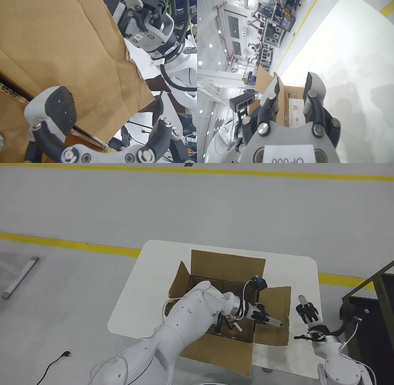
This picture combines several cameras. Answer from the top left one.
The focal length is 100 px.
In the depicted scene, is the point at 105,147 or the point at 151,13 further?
the point at 105,147

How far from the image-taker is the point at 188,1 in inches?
6.19

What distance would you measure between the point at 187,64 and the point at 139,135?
5.851 feet

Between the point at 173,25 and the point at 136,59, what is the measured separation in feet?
5.972

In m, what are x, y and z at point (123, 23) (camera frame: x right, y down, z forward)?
(0.039, -0.090, 0.159)

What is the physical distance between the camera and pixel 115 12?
149mm

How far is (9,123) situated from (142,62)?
207.1 centimetres

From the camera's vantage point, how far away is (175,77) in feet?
0.730

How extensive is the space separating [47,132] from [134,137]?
1.789 metres

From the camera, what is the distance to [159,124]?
7.4cm

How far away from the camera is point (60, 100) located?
0.325 ft

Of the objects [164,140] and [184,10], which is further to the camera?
[184,10]

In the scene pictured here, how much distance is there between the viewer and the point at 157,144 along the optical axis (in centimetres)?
6.1

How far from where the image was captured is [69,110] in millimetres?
106

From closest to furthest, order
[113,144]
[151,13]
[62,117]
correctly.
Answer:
1. [62,117]
2. [151,13]
3. [113,144]

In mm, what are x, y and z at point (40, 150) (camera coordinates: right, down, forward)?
(-44, 53, 76)

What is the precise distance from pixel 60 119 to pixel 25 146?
0.207 metres

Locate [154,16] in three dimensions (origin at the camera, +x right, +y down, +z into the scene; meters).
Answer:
(0.072, -0.084, 0.126)

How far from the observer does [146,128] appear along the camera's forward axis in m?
1.728

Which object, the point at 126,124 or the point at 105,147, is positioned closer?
the point at 105,147

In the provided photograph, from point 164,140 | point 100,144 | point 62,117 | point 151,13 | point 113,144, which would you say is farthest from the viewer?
point 113,144

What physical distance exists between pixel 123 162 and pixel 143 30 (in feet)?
0.512

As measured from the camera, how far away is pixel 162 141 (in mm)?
62
